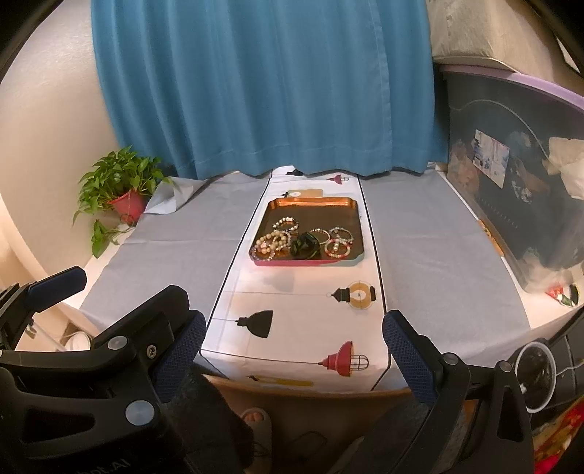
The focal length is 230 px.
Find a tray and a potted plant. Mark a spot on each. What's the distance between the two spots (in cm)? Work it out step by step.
Tray: at (325, 213), depth ≈ 61.2 cm
Potted plant: at (122, 178), depth ≈ 62.1 cm
Difference in the image plane ≈ 72.7 cm
Depth difference = 62.1 - 61.2 = 0.9 cm
Total distance = √(difference in the image plane² + depth difference²) = √(72.7² + 0.9²) = 72.7 cm
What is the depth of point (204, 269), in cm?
50.5
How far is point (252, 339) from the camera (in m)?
0.36
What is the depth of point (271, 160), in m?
0.81
